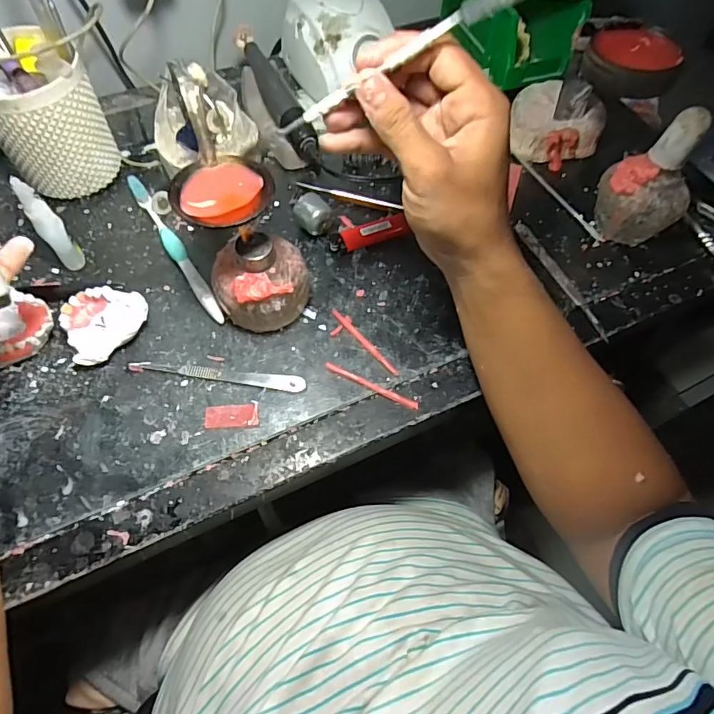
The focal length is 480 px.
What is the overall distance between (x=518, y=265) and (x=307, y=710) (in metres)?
0.291

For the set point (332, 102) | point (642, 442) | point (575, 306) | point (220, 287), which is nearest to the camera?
point (332, 102)

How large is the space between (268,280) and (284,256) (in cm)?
2.7

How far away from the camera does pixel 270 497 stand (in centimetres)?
35.3

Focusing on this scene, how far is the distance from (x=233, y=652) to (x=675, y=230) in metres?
0.522

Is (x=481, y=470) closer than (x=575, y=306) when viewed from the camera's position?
No

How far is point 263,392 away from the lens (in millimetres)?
380

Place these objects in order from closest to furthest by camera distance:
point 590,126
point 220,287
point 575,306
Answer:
point 220,287 → point 575,306 → point 590,126

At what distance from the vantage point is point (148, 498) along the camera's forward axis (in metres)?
0.342

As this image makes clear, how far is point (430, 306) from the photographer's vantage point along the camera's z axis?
1.387 ft

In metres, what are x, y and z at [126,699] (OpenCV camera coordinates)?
(-0.210, 0.313, 0.443)

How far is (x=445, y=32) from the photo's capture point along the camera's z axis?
0.852 ft

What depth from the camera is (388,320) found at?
0.417 meters

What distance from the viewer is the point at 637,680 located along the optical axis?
0.224 metres

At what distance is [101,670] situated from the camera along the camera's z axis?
1.443 ft

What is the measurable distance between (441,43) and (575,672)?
32.9 centimetres

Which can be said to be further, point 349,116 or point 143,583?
point 143,583

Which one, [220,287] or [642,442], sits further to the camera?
[220,287]

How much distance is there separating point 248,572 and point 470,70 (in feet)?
1.224

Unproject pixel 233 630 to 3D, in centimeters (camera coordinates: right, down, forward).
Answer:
(-8.6, 19.0, 33.8)

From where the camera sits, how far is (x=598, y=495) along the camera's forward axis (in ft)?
1.077

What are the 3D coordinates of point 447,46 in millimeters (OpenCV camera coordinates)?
(50, -170, 266)

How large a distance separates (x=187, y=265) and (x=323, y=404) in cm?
17.5
